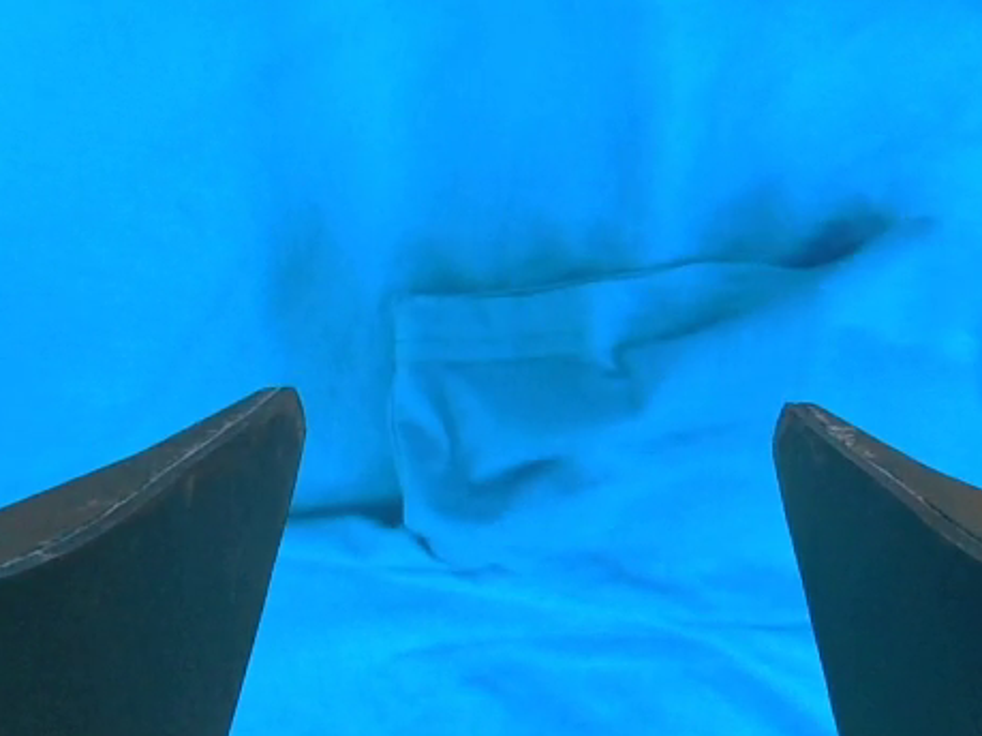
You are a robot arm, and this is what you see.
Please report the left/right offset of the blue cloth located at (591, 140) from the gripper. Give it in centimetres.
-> Right by 1.5 cm
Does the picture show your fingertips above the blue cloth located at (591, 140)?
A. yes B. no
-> B
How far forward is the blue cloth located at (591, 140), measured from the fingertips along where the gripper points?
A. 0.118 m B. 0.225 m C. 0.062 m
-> A
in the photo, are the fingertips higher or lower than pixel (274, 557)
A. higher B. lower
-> A
